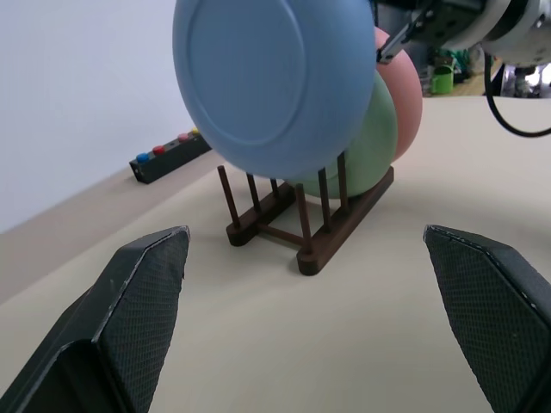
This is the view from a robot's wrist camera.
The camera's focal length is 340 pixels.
Query: Compute the depth of the spot at (280, 67) in camera coordinates.
Result: 8.9 inches.
Query: Compute the depth of the spot at (328, 241) in camera coordinates.
Result: 13.6 inches.
Query: Compute the depth of the spot at (284, 40) in camera coordinates.
Result: 8.6 inches.
Query: Compute the depth of the spot at (270, 244) in camera coordinates.
Result: 15.2 inches.
Query: Compute the depth of the spot at (155, 259) in camera coordinates.
Result: 3.1 inches.
Query: Compute the depth of the spot at (325, 255) in camera coordinates.
Result: 13.2 inches.
